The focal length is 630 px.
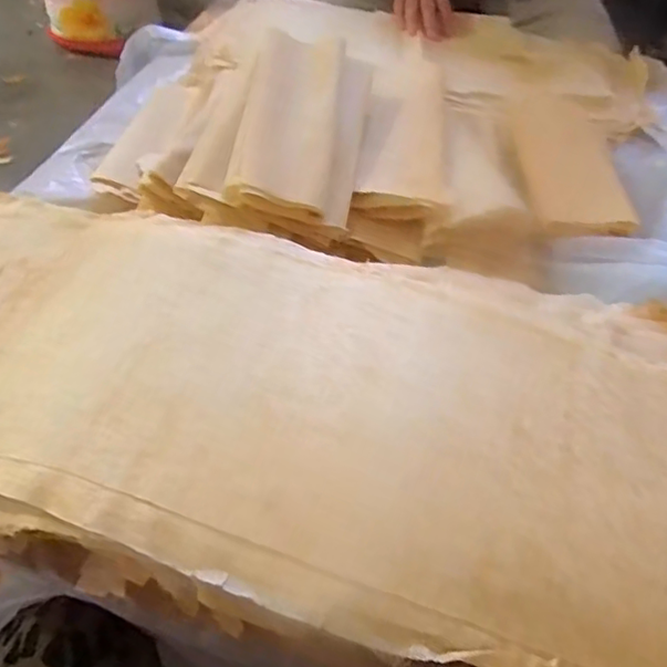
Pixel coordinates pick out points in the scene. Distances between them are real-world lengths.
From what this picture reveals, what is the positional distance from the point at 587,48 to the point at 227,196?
2.440 feet

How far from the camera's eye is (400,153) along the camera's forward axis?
0.714 metres

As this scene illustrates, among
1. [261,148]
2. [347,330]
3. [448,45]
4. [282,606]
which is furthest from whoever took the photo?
[448,45]

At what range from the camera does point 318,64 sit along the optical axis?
691 millimetres

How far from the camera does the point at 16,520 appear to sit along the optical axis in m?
0.433

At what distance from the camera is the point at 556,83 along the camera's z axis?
93.2 cm

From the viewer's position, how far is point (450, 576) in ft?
1.332

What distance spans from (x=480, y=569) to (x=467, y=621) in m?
0.032

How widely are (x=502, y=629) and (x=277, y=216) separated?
0.410 metres

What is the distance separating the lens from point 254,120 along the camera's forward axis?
63.9cm

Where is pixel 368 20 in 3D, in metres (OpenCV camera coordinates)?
(0.060, -0.528, 1.038)

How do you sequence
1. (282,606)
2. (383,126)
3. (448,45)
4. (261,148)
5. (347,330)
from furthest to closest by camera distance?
(448,45), (383,126), (261,148), (347,330), (282,606)

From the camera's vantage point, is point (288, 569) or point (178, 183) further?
point (178, 183)

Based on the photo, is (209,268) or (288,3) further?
(288,3)

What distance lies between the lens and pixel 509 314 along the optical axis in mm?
531

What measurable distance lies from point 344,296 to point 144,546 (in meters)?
0.245

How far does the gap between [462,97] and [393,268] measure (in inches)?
17.70

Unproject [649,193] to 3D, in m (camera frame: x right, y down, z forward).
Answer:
(0.358, -0.159, 0.697)

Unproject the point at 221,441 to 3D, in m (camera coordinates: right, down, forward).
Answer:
(-0.077, 0.075, 0.439)

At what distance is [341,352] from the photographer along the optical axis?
49.1cm

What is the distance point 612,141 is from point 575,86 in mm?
147

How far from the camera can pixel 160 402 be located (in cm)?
45.9

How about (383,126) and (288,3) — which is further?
(288,3)
